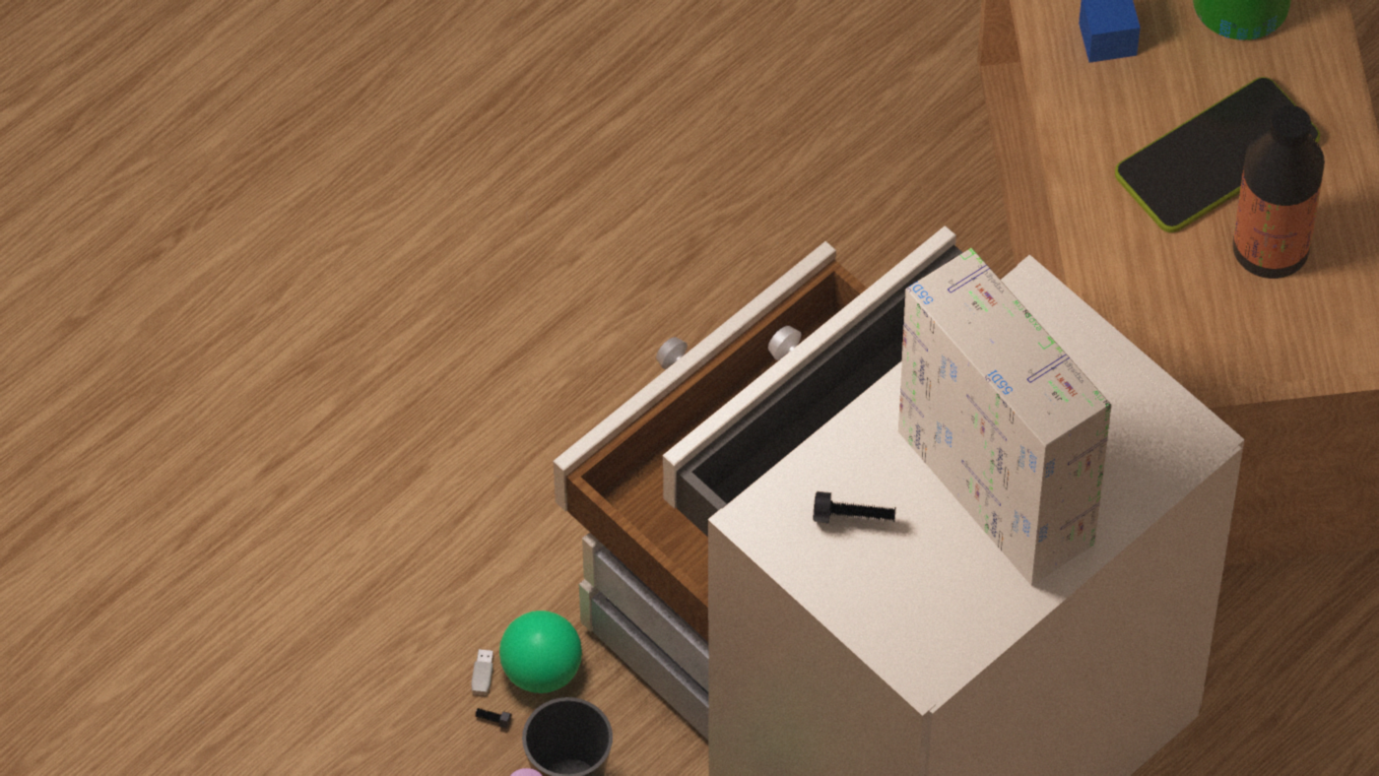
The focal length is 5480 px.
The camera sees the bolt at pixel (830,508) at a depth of 4.0 metres.
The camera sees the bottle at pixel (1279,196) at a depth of 4.2 metres.
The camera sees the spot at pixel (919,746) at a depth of 4.0 metres.
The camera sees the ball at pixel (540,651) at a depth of 4.4 metres.
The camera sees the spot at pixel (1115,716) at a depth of 4.3 metres.
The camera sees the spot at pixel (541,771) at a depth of 4.3 metres.
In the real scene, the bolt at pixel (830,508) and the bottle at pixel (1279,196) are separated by 0.5 metres, point to point.
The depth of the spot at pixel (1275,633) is 4.5 metres.
